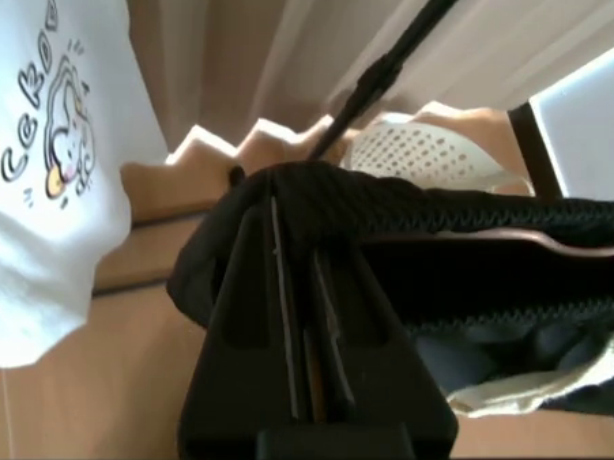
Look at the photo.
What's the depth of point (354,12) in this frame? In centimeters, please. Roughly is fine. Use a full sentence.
Point (354,12) is at a depth of 82 cm.

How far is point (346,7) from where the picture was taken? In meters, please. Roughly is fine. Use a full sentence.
The z-distance from the camera to point (346,7) is 0.80 m.

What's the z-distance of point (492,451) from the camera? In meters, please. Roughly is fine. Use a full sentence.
The estimated depth of point (492,451) from the camera is 1.23 m.

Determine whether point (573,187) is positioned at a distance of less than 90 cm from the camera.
No.

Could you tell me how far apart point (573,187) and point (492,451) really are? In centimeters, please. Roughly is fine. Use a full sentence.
Point (573,187) and point (492,451) sit about 78 cm from each other.

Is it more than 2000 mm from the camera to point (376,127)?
No.

